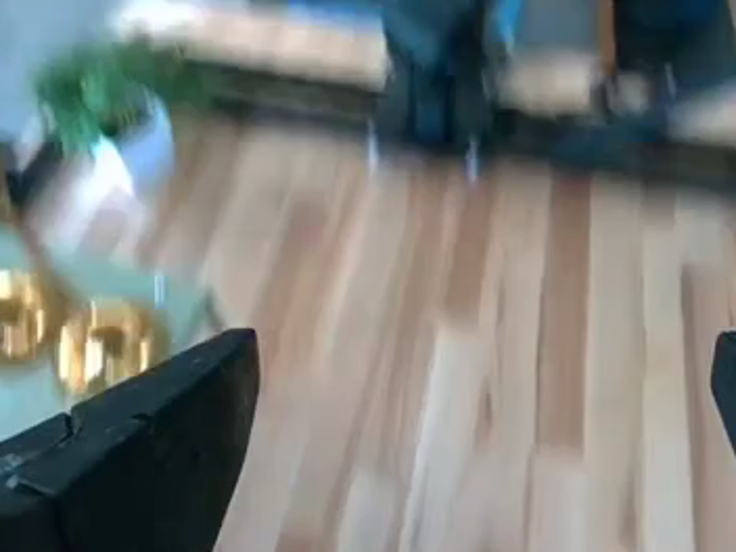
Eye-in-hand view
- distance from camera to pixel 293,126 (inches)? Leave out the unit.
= 29.2
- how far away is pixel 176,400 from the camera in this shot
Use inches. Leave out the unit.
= 3.2
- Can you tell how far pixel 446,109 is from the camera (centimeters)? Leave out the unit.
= 67.7
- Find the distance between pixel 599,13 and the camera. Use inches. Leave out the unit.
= 89.8
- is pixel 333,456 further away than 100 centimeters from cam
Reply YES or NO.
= NO.
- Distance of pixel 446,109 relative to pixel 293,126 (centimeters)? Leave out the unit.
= 17.2
